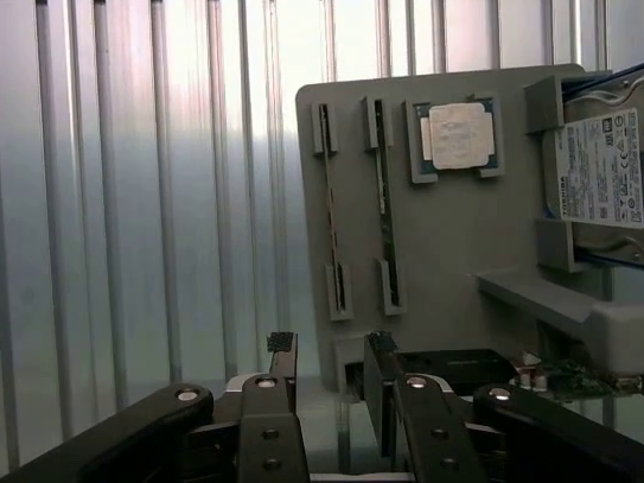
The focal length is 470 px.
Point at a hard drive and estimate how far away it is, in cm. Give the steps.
Position in the image: (622, 167)
Edges: (614, 75), (614, 260)
Apparent span = 260 - 75 = 185 px
Physical span: about 10.3 cm
Depth = focal length * physical span / apparent span = 470 * 10.3 / 185 = 26.2 cm
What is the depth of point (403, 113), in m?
0.319
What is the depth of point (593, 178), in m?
0.269
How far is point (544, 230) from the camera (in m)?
0.317
